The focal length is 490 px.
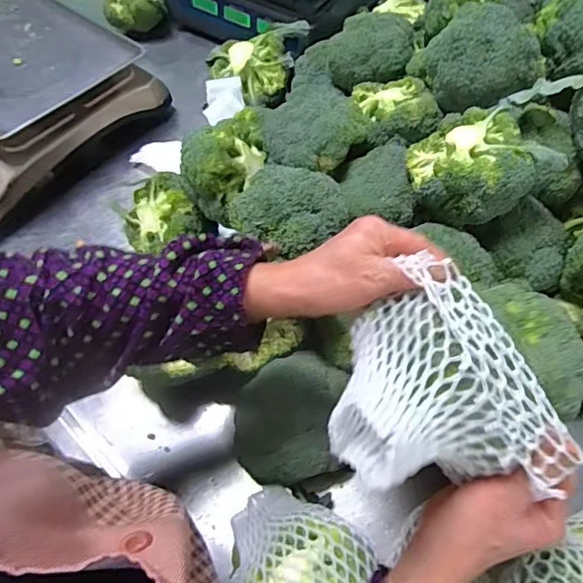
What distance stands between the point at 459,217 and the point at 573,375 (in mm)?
186

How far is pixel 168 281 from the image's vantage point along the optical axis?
0.360 meters

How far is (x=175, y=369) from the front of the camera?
1.791ft

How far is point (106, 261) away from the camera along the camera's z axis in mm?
378

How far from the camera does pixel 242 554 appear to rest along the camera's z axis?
483 mm

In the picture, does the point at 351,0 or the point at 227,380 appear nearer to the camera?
the point at 227,380

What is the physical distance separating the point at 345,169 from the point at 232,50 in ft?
1.128

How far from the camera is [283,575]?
17.05 inches

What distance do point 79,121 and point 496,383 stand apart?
2.218 ft

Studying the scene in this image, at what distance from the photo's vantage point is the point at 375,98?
1.909ft

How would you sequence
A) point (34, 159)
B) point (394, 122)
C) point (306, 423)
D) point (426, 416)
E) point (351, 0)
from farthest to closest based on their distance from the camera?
point (351, 0) > point (34, 159) > point (394, 122) > point (306, 423) > point (426, 416)

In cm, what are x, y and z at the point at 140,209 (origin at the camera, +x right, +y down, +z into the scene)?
(-18.6, -10.7, 65.3)

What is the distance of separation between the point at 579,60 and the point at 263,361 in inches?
19.95

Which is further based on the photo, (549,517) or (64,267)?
(64,267)

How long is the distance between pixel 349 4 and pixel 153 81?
1.151 feet

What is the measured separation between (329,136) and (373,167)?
0.061 meters

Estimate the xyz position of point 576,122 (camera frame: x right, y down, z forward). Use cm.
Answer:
(29.6, -17.6, 45.8)

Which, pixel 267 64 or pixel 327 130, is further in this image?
pixel 267 64

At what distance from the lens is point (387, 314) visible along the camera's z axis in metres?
0.337

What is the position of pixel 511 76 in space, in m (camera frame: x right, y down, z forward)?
(0.240, -0.235, 0.487)

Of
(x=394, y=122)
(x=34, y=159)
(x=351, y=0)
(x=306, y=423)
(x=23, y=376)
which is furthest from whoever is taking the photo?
(x=351, y=0)

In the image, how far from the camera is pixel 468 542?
308 millimetres

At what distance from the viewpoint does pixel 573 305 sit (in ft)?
1.585
